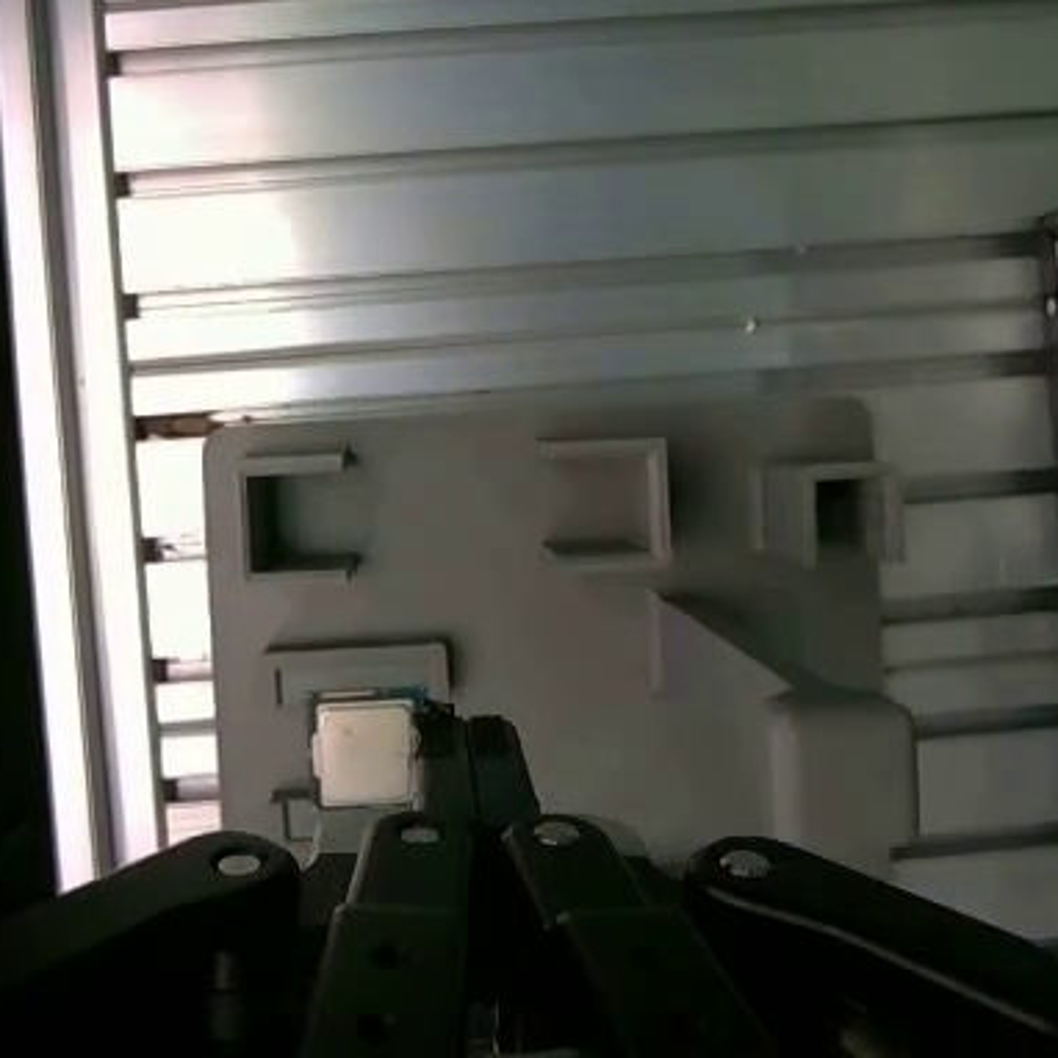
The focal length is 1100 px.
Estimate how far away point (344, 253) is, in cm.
36.1
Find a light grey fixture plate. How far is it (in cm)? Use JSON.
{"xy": [563, 560], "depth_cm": 32.6}
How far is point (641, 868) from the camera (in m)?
0.112
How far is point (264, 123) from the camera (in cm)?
36.0
